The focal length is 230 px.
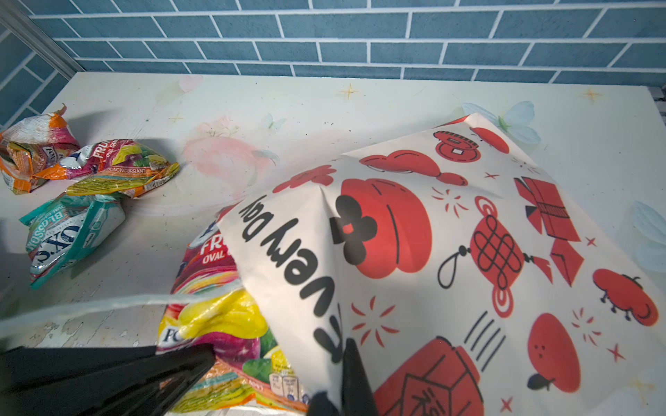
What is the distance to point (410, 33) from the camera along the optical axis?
0.374 metres

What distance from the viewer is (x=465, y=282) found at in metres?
0.132

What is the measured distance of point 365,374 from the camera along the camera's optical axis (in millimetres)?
74

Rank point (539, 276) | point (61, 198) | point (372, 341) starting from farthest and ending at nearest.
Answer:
point (61, 198) > point (539, 276) > point (372, 341)

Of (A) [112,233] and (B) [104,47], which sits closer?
(A) [112,233]

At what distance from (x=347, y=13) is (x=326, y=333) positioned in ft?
1.457

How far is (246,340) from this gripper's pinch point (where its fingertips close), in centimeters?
4.7

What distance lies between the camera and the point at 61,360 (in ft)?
0.328

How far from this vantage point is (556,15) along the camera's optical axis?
0.323m

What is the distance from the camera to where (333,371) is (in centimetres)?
7.4

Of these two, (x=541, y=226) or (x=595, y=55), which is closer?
(x=541, y=226)

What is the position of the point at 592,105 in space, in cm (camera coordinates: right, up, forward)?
(38.2, 16.0, 35.3)

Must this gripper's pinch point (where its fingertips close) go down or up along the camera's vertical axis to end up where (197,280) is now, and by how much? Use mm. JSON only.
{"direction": "up", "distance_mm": 22}

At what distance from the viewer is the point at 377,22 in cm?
37.0

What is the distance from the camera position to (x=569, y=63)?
37.1 centimetres

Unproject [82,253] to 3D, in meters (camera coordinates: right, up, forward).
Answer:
(-0.332, -0.042, 0.301)

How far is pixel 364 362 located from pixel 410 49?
44.9 centimetres

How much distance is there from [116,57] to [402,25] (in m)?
0.613

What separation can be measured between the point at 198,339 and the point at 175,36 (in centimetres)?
56.4

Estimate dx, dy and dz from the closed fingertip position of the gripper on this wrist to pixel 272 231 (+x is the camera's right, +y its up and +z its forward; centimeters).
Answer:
(-2.8, 4.5, 0.8)

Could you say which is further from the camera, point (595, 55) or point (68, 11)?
point (68, 11)

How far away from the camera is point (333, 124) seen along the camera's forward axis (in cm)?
39.1

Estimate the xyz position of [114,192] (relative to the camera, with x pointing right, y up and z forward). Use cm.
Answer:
(-31.1, 3.3, 32.4)

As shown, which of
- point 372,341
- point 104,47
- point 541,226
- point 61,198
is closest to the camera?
point 372,341

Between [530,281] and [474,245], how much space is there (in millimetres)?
47

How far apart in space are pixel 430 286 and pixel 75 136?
2.148 ft

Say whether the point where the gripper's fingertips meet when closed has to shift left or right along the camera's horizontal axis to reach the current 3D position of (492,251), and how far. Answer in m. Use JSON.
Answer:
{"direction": "right", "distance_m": 0.093}
